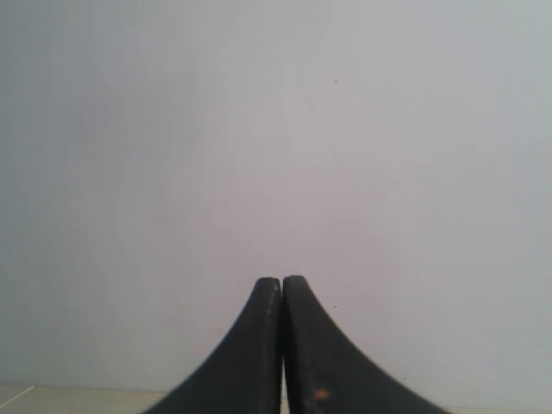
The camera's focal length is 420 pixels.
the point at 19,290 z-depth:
894 mm
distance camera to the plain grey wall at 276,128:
668 mm
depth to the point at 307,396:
65 mm
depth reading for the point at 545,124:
562 mm
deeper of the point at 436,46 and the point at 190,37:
the point at 190,37
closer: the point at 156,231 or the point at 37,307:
the point at 156,231
